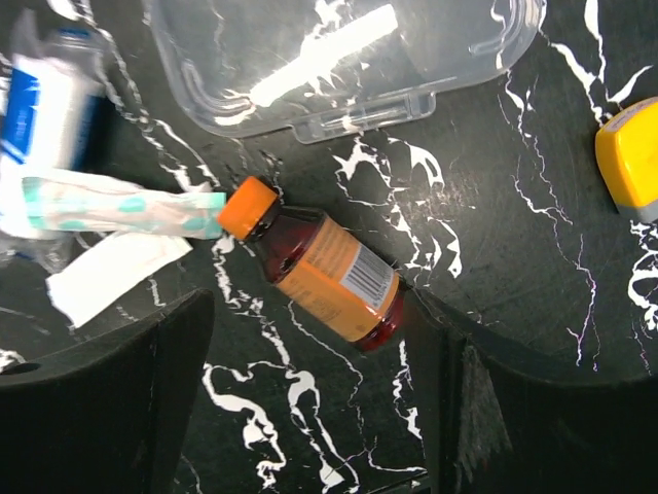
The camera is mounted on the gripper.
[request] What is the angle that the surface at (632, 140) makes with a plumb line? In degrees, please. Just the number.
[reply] 74
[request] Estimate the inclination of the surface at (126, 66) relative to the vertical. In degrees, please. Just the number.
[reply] 90
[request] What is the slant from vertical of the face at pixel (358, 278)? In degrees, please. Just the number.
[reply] 57
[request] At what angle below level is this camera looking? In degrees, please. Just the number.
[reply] 73
